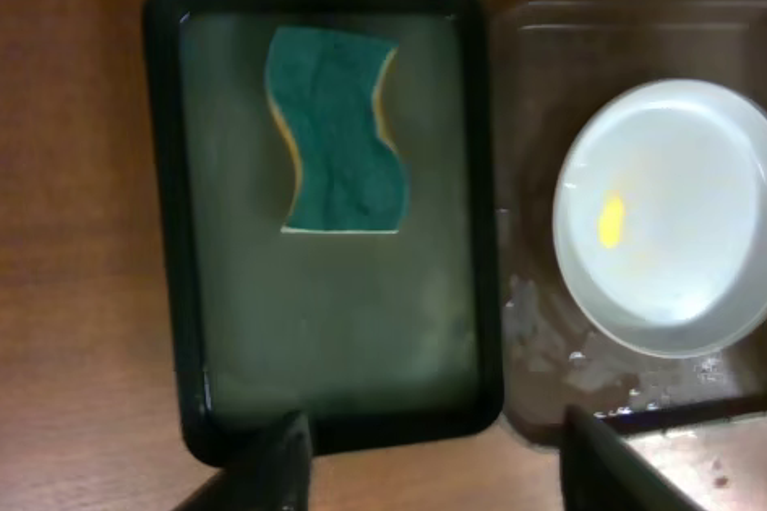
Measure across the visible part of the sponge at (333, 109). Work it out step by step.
Actual size ~ 11.6 cm
Edge pixels: (327, 29), (344, 233)
Apparent size = sqrt((344 - 327)**2 + (233 - 29)**2) = 205 px
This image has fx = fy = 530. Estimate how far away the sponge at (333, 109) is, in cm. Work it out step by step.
Depth = focal length * actual size / apparent size = 530 * 11.6 / 205 = 30.0 cm
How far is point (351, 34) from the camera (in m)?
0.300
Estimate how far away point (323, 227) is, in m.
0.302
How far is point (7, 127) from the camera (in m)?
0.298
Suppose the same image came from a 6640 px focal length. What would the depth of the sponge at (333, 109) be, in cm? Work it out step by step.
Depth = focal length * actual size / apparent size = 6640 * 11.6 / 205 = 375.7 cm
